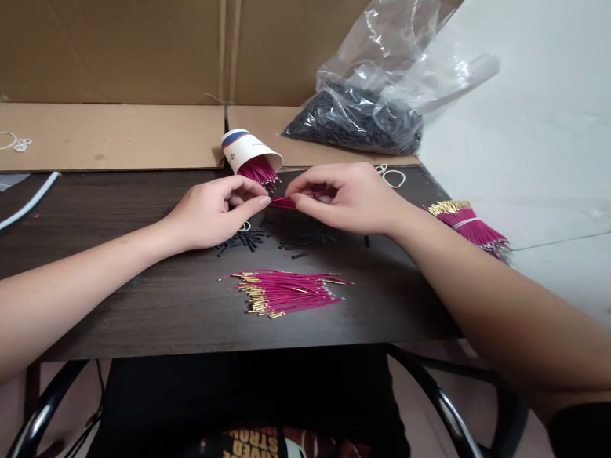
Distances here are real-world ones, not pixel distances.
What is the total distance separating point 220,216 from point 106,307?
0.579ft

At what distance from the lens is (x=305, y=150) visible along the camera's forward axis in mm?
425

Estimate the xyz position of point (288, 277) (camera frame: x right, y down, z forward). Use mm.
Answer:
(-21, 74, 299)

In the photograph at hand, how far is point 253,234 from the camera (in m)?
0.322

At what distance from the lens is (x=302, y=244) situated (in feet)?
1.108

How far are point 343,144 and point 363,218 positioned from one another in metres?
0.229

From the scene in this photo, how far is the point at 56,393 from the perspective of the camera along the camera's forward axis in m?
0.266

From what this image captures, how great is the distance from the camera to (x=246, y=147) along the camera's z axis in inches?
12.50

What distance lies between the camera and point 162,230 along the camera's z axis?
0.750ft

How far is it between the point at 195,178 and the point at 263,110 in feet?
0.828

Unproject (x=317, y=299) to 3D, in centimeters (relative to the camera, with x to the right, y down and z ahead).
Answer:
(1.1, 10.3, 30.0)

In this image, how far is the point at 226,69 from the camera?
0.360 m

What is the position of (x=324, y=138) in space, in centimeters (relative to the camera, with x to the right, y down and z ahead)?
(3.0, -19.7, 42.2)

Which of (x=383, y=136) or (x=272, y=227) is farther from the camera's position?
(x=383, y=136)

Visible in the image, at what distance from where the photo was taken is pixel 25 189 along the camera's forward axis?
9.86 inches

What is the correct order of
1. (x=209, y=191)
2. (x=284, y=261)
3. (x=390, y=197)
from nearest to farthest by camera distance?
(x=209, y=191) → (x=390, y=197) → (x=284, y=261)

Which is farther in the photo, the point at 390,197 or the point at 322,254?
the point at 322,254

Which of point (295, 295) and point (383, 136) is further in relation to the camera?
point (383, 136)

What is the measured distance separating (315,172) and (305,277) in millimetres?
160

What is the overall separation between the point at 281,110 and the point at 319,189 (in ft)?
0.937

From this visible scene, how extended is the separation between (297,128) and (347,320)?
14.73 inches

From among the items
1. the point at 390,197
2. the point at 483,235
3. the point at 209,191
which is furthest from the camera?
the point at 483,235

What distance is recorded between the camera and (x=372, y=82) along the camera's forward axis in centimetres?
36.0
